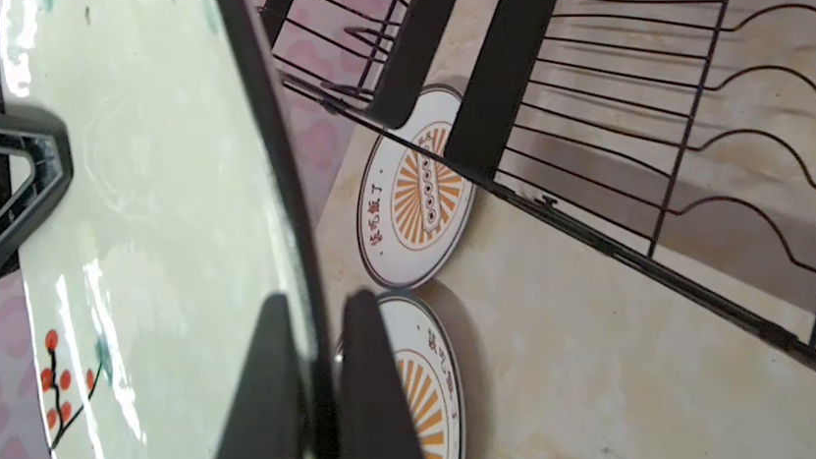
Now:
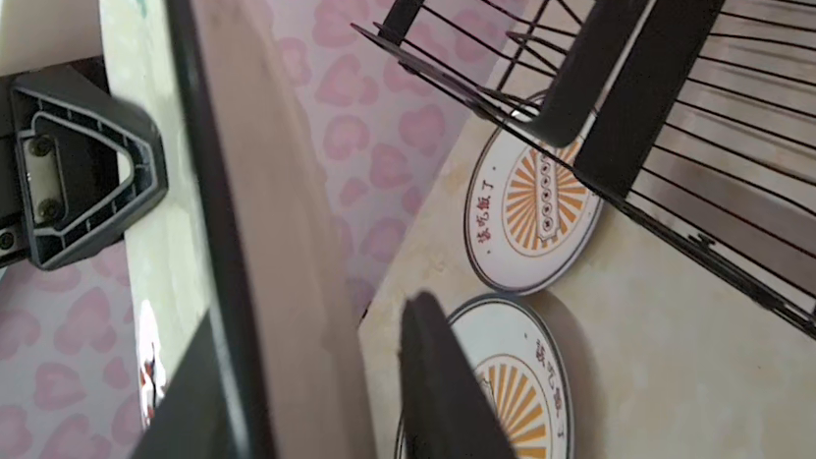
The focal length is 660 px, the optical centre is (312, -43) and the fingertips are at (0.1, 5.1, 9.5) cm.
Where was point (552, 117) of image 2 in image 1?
[385, 100]
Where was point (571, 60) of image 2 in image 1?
[398, 45]
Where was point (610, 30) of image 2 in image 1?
[430, 14]
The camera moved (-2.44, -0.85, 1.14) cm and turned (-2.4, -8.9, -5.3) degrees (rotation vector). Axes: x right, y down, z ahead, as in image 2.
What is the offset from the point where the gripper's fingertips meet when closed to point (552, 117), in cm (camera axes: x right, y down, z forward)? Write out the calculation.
Match in image 1: (385, 100)
Lens distortion: small
Without the rotation = (385, 100) rotated by (2.4, 8.9, 5.3) degrees = (478, 86)
Parallax in x = 478 - 552 = -74 px
Pixels from centre = 478 - 312 = 166 px
Depth = (focal length × move right - pixels from centre × move ahead) / parallax = (660 × (-2.44) - 166 × 1.14) / (-74) = (-1610.4 - 189.24) / (-74) = -1799.64 / (-74) = 24.3 cm
Right of the camera ≈ 8.8 cm
Down from the camera ≈ 5.5 cm
From the fingertips = (right, down, depth) - fingertips = (8.8, 5.5, 24.3) - (0.1, 5.1, 9.5) = (8.7, 0.4, 14.8) cm
Is that point where the fingertips would close? no
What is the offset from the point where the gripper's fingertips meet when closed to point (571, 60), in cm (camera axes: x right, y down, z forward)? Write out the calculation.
Match in image 1: (398, 45)
Lens distortion: small
Without the rotation = (398, 45) rotated by (2.4, 8.9, 5.3) degrees = (497, 32)
Parallax in x = 497 - 571 = -74 px
Pixels from centre = 497 - 312 = 185 px
Depth = (focal length × move right - pixels from centre × move ahead) / parallax = (660 × (-2.44) - 185 × 1.14) / (-74) = (-1610.4 - 210.9) / (-74) = -1821.3 / (-74) = 24.6 cm
Right of the camera ≈ 9.6 cm
Down from the camera ≈ 3.6 cm
From the fingertips = (right, down, depth) - fingertips = (9.6, 3.6, 24.6) - (0.1, 5.1, 9.5) = (9.5, -1.5, 15.1) cm
Is that point where the fingertips would close? no
